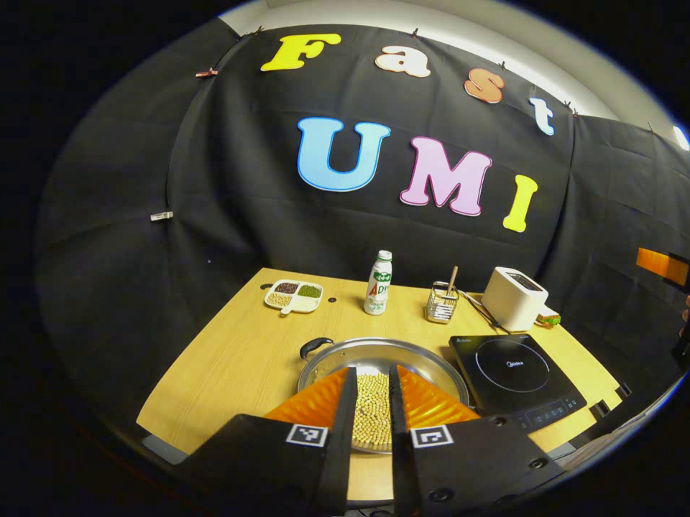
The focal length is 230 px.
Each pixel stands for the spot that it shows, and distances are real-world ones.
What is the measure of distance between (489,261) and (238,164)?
113.3 cm

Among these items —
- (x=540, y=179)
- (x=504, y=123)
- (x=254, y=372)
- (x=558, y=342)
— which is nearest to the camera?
(x=254, y=372)

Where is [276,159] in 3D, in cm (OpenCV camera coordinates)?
(-25.9, -40.7, 74.0)

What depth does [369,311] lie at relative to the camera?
2.139 ft

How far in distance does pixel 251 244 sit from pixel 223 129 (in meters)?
0.537

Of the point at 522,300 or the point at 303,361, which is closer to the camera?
the point at 303,361

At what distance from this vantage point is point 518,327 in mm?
529

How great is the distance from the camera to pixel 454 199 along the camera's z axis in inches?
31.80

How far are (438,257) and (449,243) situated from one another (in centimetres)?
8.3

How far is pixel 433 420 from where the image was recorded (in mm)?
77

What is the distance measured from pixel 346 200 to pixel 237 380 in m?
0.724

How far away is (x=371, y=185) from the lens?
0.805m

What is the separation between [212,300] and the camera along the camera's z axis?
873mm

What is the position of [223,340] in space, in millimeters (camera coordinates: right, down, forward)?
(-289, 212, 452)

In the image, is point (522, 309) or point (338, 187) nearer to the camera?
point (522, 309)

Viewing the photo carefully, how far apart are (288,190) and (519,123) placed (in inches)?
43.37

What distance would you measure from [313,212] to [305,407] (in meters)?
0.795

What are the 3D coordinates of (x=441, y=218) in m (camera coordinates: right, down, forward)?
(0.379, -0.183, 0.840)

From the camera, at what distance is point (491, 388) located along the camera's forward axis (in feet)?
1.004

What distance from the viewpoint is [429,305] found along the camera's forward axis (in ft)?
2.144

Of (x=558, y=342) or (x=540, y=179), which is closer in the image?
(x=558, y=342)

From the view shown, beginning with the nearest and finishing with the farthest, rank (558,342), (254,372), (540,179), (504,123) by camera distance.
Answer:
(254,372) < (558,342) < (504,123) < (540,179)

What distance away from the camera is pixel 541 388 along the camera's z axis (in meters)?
0.267
